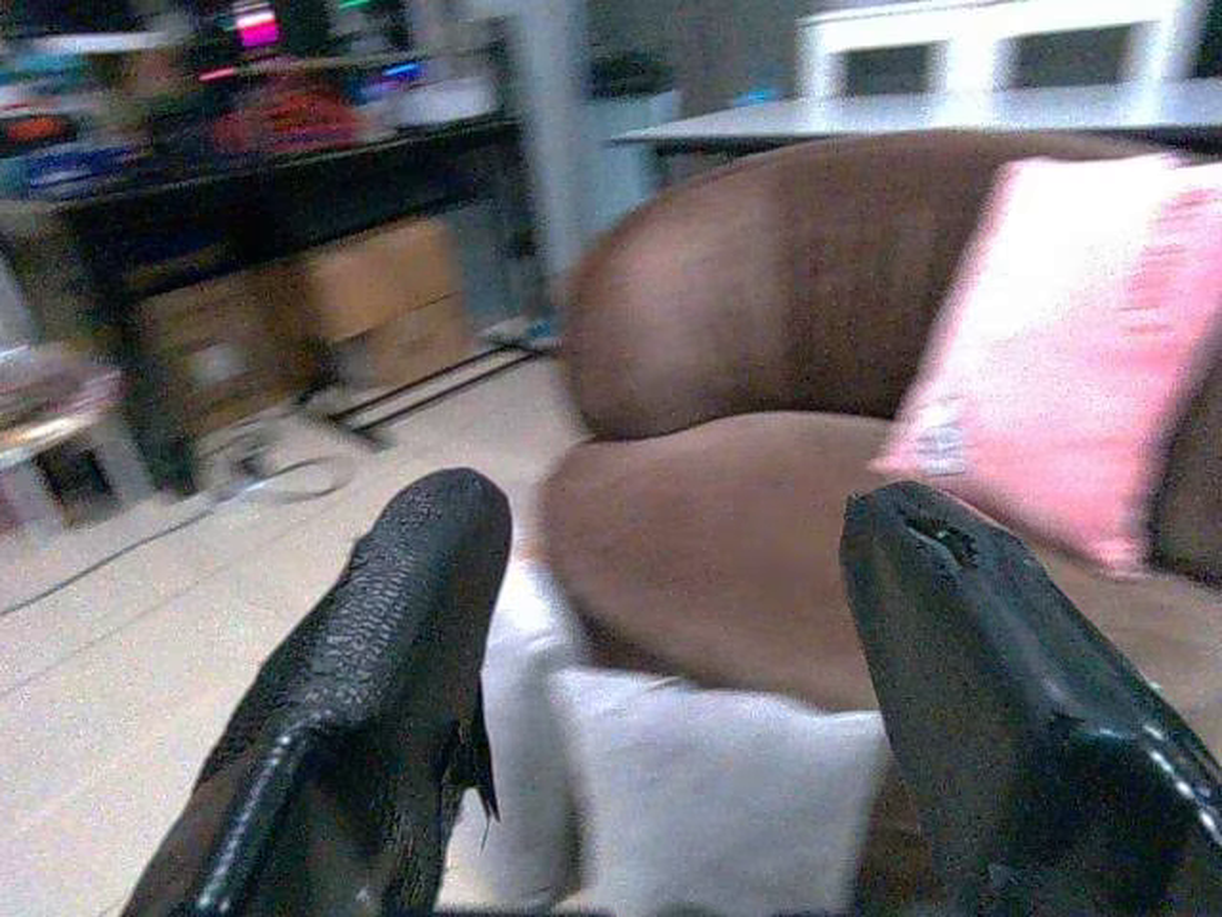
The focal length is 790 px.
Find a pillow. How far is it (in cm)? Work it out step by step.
Location: (728, 801)
Edge pixels: (579, 792), (873, 792)
Size in the image = 873 - 579 = 294 px
True size: about 25.4 cm
Depth = focal length * true size / size in the image = 790 * 25.4 / 294 = 68.3 cm
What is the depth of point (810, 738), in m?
0.632
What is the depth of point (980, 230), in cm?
98.0
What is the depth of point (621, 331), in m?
1.040
